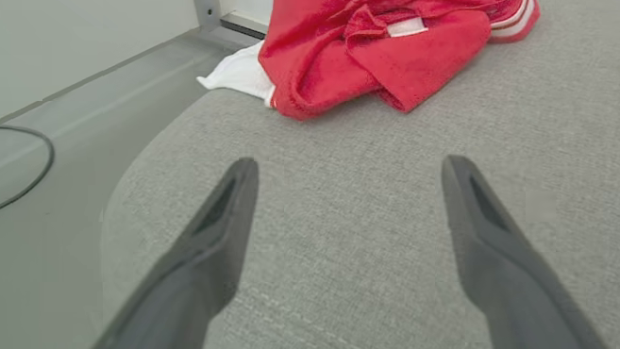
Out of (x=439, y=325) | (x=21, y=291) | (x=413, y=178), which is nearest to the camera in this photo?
(x=439, y=325)

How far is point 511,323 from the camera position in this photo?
69mm

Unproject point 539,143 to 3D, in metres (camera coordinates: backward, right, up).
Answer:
(-0.250, 0.131, 0.017)

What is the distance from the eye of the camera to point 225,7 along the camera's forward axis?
1.071 metres

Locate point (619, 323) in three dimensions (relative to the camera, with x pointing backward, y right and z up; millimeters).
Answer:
(-182, 131, -63)

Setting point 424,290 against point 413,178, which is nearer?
point 424,290

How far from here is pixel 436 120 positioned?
27.5 cm

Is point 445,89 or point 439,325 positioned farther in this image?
point 445,89

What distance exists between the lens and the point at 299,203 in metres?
0.254

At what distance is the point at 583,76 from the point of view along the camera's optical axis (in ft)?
0.937

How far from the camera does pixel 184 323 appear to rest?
0.074 m

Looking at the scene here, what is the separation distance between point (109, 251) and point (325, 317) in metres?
0.157

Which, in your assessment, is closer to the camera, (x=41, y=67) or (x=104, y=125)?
(x=41, y=67)

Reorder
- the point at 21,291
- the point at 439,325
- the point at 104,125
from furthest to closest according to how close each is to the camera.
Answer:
the point at 104,125
the point at 21,291
the point at 439,325

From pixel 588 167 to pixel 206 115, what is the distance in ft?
0.800

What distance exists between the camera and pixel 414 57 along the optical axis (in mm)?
284

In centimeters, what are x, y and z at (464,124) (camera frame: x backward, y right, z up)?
(-26.9, 9.4, 3.1)

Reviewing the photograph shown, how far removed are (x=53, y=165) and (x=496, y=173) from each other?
0.849 meters

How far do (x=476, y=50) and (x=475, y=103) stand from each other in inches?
1.57

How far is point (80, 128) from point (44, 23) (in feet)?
0.758

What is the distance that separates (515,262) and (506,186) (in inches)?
6.88

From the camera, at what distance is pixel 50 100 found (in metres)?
0.826

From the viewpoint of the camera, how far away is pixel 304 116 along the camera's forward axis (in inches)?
11.09
